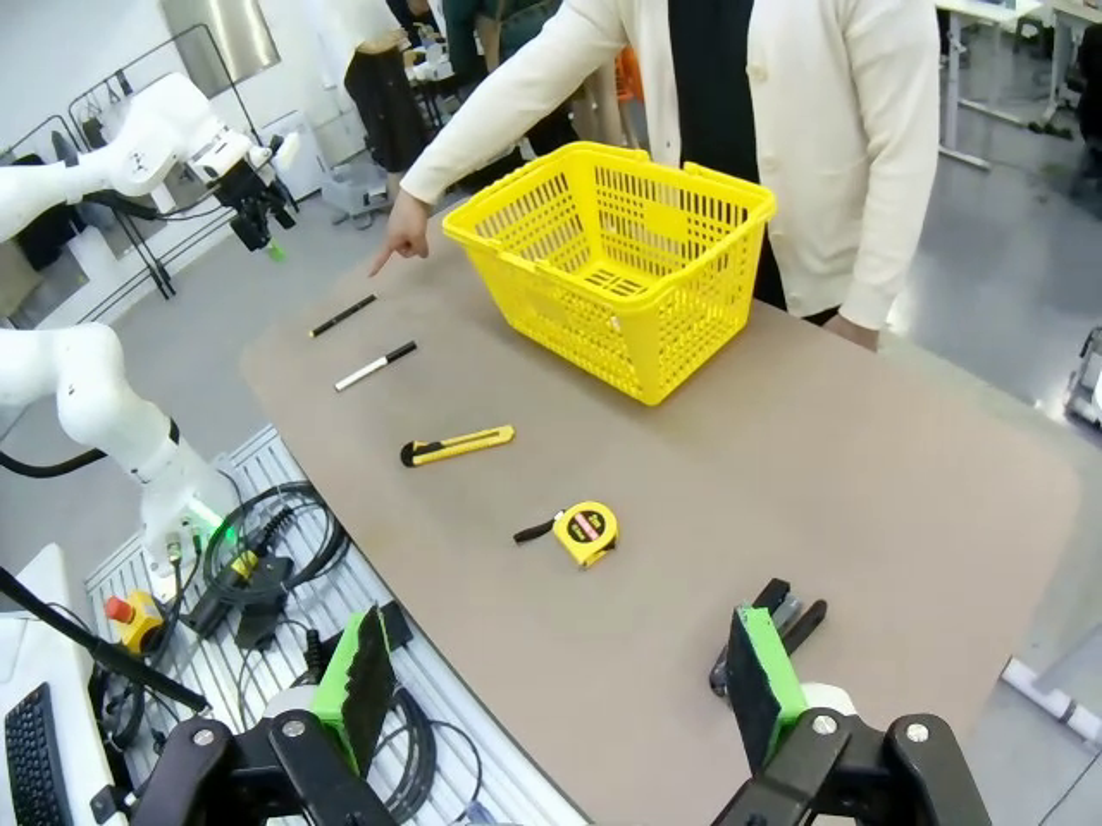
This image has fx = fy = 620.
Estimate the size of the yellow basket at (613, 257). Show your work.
Physical span ~ 39.2 cm
Edges: (450, 214), (747, 309)
Span in the image = sqrt((747 - 450)**2 + (309 - 214)**2) = 312 px
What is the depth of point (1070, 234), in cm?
207.1
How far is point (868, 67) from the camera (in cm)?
54.6
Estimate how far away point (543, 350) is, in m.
0.837
